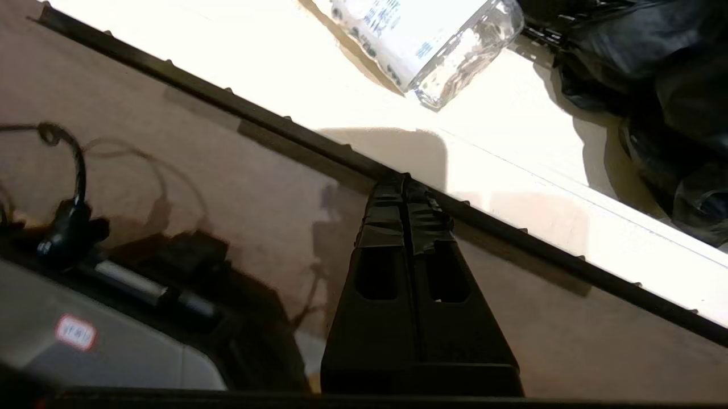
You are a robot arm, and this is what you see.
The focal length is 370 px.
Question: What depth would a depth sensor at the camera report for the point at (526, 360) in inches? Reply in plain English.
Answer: The camera's distance to the point at (526, 360) comes out to 21.9 inches.

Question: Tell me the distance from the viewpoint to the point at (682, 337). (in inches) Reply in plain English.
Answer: Seen from the camera, the point at (682, 337) lies at a depth of 21.3 inches.

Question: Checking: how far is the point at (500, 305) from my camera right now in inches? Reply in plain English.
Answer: The distance from the camera to the point at (500, 305) is 21.6 inches.

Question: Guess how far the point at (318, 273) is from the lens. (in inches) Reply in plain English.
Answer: From the viewpoint of this photo, the point at (318, 273) is 21.8 inches away.

